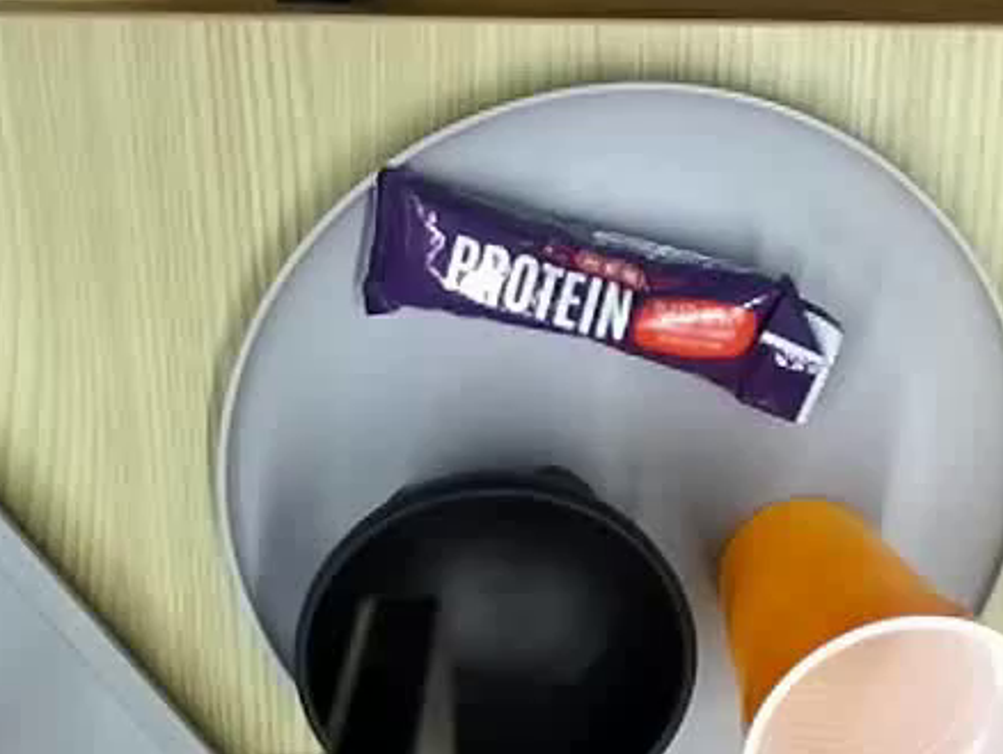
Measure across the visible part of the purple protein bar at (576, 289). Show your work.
Actual size ~ 15.0 cm
Edge pixels: (364, 235), (834, 355)
Size in the image = sqrt((834 - 364)**2 + (355 - 235)**2) = 485 px
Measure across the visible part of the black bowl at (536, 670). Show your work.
Actual size ~ 11.9 cm
Edge pixels: (344, 541), (665, 748)
Size in the image = sqrt((665 - 344)**2 + (748 - 541)**2) = 382 px
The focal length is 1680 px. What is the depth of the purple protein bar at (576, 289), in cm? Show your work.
Distance from the camera = focal length * actual size / size in the image = 1680 * 15.0 / 485 = 52.0 cm
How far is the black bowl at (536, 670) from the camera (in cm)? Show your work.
Distance from the camera = focal length * actual size / size in the image = 1680 * 11.9 / 382 = 52.3 cm
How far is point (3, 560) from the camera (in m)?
0.530
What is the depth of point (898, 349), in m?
0.544
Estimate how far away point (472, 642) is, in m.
0.567
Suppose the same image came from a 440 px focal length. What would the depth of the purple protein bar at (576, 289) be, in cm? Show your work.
Distance from the camera = focal length * actual size / size in the image = 440 * 15.0 / 485 = 13.6 cm
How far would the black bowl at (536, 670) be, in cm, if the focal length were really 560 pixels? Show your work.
Distance from the camera = focal length * actual size / size in the image = 560 * 11.9 / 382 = 17.4 cm
